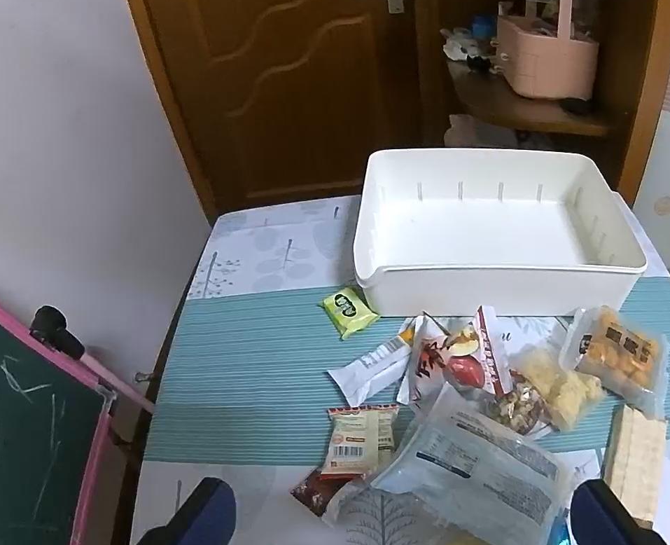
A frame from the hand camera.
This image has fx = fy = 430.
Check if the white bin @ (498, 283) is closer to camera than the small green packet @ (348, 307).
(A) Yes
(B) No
(A) Yes
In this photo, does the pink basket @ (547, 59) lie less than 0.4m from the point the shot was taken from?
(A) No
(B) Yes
(A) No
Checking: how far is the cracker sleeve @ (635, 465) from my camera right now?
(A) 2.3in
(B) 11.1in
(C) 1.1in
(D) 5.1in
(B) 11.1in
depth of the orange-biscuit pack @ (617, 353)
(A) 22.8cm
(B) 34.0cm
(B) 34.0cm
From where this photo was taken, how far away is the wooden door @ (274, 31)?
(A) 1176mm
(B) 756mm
(A) 1176mm
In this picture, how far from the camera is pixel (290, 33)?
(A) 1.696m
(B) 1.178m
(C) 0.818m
(B) 1.178m
